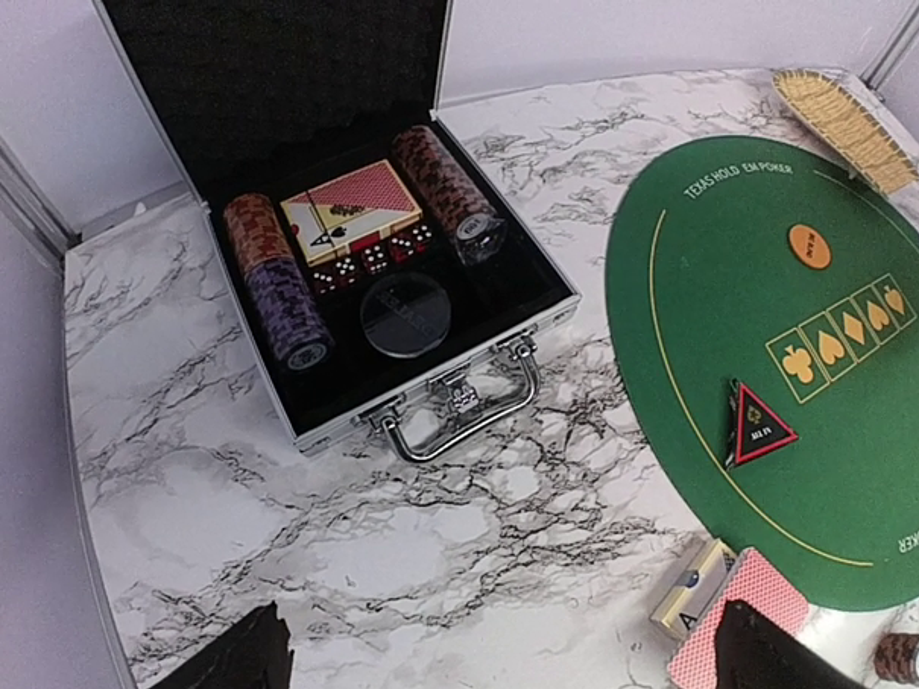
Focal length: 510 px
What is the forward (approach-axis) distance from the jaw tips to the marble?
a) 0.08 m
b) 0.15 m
b)
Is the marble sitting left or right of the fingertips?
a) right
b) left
b)
